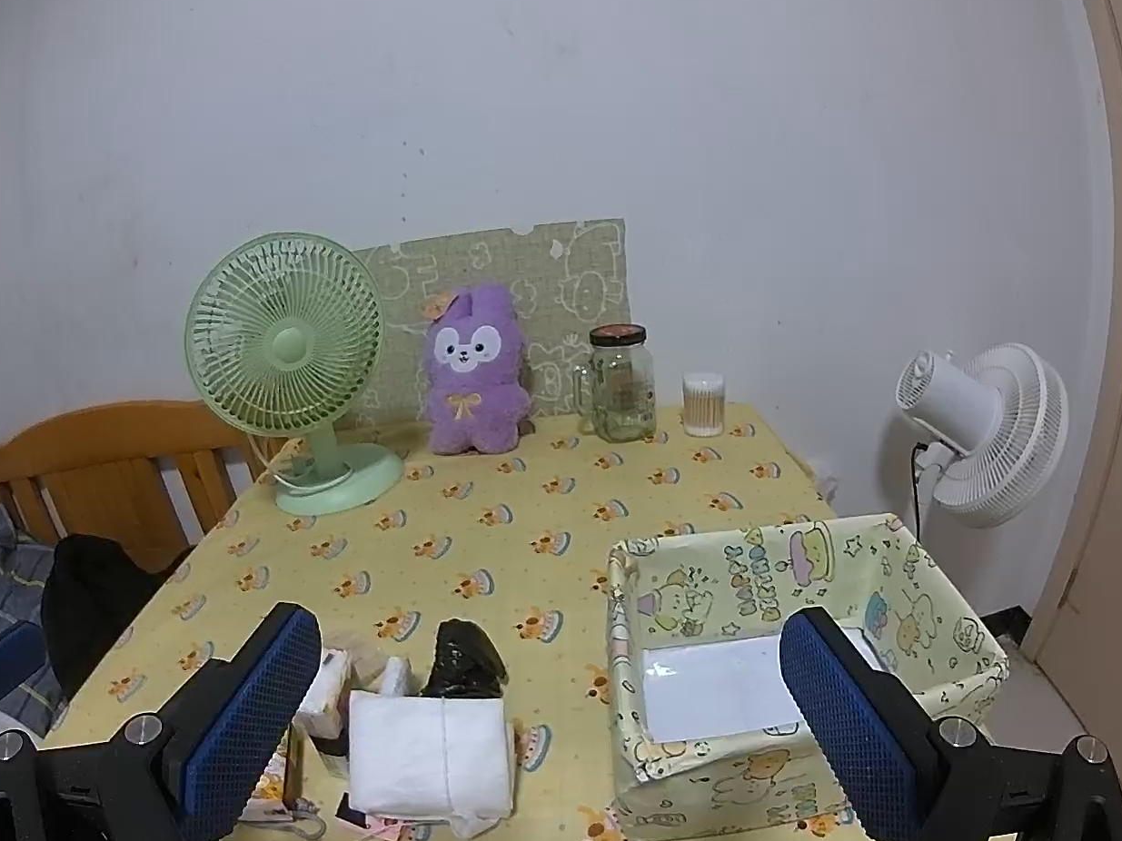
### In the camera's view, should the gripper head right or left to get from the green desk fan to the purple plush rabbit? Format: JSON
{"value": "right"}

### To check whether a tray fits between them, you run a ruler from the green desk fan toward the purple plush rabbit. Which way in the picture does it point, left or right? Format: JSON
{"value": "right"}

